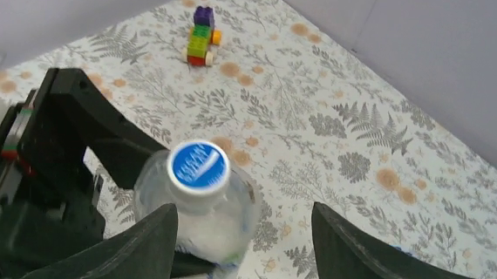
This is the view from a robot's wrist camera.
Toward the green block seen at (198,45), the bottle must move in the image in this vertical direction: up.
Vertical direction in the photo, the green block seen at (198,45) to the cap seen at (198,165): down.
Pushing the cap seen at (198,165) to the green block seen at (198,45) moves it, in depth from the camera, farther
the depth move for the bottle to reach the green block seen at (198,45), relative to the camera, is farther
